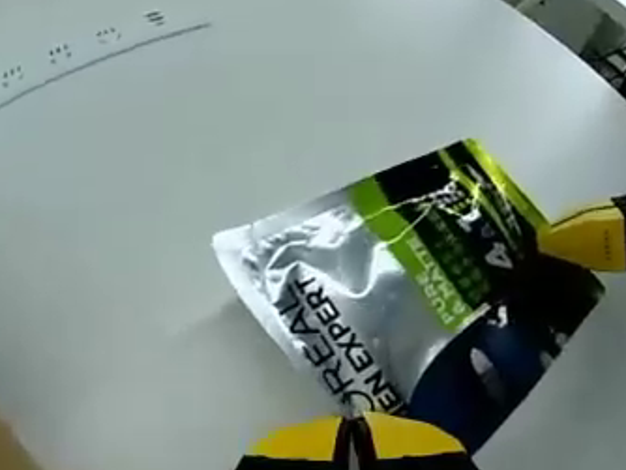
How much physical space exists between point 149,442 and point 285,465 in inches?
3.17

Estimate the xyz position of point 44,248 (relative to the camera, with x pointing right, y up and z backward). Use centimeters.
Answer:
(-13.2, -0.6, -16.0)

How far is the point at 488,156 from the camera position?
0.195 metres

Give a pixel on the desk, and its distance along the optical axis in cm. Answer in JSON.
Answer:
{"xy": [117, 148], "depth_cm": 19.8}

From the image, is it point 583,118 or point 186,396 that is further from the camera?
point 583,118

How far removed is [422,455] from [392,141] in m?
0.193

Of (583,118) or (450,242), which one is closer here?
(450,242)

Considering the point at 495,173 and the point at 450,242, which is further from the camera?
the point at 495,173

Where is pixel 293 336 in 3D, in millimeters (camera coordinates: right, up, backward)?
(-7, -32, -123)

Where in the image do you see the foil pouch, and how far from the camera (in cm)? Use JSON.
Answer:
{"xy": [398, 281], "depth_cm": 14.8}

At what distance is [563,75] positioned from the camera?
14.22 inches

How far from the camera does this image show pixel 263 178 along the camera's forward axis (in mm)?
203

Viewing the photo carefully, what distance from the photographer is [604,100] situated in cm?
36.0

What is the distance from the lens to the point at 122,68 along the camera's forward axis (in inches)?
9.28

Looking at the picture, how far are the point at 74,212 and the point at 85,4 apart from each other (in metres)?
0.253

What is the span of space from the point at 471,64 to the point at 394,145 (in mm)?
158

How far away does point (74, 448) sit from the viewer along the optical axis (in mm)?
119

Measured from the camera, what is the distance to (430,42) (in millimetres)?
322

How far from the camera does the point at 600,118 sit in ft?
1.074
